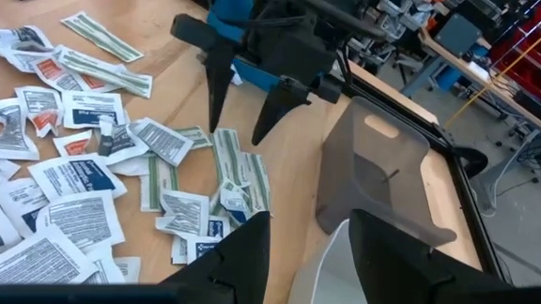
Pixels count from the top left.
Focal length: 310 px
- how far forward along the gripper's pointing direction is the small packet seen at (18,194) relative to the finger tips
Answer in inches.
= 3.9
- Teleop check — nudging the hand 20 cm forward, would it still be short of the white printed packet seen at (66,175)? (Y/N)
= N
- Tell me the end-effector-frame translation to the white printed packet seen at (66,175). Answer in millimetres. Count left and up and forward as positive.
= 180, -32, 125
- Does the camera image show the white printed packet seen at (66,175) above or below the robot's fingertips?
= above
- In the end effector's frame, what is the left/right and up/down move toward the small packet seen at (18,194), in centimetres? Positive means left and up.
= 19.8, -3.6
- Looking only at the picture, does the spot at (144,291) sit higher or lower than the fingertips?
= lower
